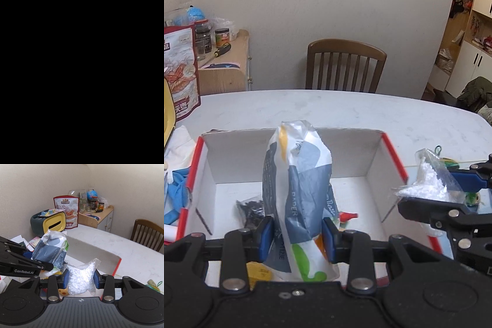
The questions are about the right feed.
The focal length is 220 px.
[INFO] range to the wooden chair at (344, 65): 115.1cm
[INFO] range to the surface at (460, 49): 216.9cm
[INFO] range to the red snack bag at (166, 62): 33.2cm
[INFO] range to the surface at (317, 23): 99.7cm
[INFO] range to the surface at (418, 94): 154.2cm
[INFO] range to the surface at (398, 61): 129.3cm
